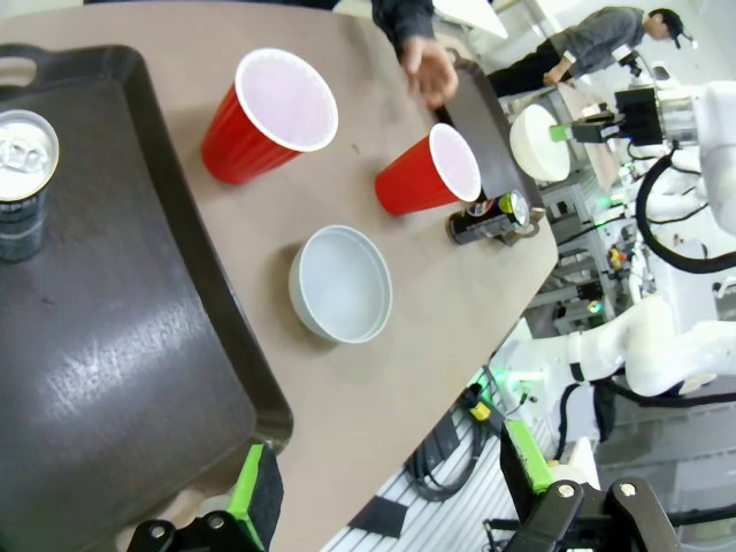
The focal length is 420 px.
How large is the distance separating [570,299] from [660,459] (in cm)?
158.5

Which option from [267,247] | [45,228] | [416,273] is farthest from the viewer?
[416,273]

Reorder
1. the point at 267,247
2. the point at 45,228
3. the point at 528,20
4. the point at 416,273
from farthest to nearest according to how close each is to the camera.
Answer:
the point at 528,20, the point at 416,273, the point at 267,247, the point at 45,228

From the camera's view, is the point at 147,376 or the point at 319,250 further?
the point at 319,250

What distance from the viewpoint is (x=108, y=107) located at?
299 millimetres

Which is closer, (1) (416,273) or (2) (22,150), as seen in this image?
(2) (22,150)

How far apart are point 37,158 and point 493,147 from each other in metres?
0.771

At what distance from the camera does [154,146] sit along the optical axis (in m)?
0.316

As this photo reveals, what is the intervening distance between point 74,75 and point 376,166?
0.391m

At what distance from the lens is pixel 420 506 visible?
76.6cm

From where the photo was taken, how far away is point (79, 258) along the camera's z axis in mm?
269

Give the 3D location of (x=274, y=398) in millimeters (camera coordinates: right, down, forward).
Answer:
(-74, 99, 352)

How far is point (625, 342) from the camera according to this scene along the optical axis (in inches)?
31.27

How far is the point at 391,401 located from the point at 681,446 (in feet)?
10.436

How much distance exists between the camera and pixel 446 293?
1.929ft

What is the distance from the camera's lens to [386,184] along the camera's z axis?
0.510 metres

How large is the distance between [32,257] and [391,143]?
484 millimetres

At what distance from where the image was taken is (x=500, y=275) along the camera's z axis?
0.693 m

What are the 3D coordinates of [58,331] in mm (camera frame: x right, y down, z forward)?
(-219, 34, 247)

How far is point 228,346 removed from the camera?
1.154ft

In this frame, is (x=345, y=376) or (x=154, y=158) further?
(x=345, y=376)

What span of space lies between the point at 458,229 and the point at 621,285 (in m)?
2.023

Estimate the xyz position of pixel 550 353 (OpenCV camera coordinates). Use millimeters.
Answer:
(469, 168, 942)
